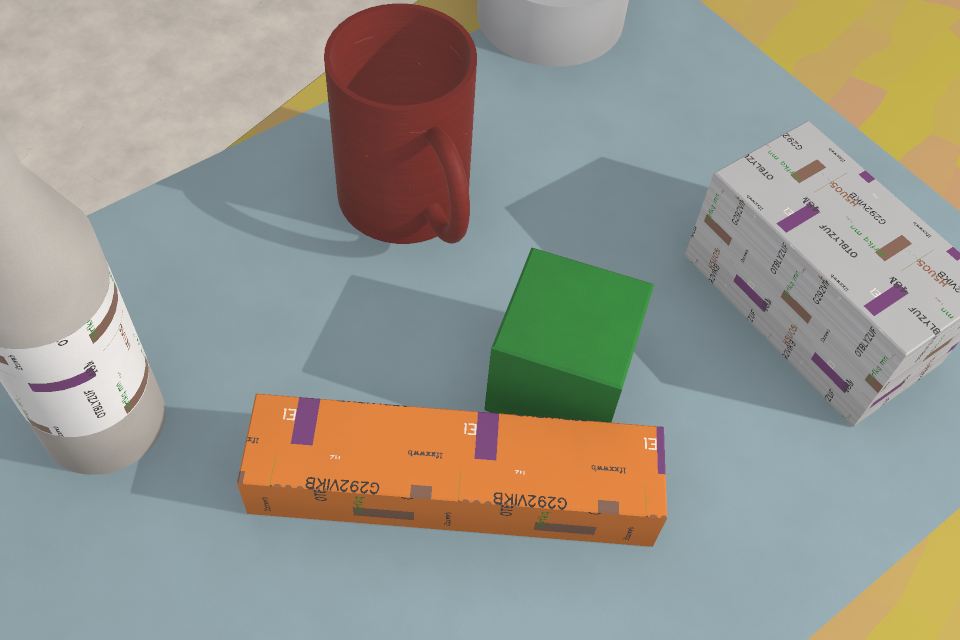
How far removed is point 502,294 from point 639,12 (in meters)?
0.253

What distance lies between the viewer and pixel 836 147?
21.70 inches

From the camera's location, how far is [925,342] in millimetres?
487

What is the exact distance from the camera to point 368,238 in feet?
1.946

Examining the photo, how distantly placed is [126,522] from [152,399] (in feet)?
0.192

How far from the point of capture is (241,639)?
46.7cm

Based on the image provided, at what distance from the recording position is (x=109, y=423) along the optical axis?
0.474 m

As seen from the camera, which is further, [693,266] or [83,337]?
[693,266]

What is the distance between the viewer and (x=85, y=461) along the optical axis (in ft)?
1.622

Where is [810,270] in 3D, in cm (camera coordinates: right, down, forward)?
(16.0, -2.4, 51.0)

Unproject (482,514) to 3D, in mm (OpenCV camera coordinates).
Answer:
(1, 89, 481)

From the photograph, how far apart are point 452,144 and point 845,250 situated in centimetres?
19.9

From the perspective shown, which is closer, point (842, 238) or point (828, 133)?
point (842, 238)

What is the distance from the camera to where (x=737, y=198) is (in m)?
0.532

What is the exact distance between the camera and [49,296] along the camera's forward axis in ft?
1.293

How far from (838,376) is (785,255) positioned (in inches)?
2.68

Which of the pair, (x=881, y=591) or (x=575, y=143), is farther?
(x=575, y=143)
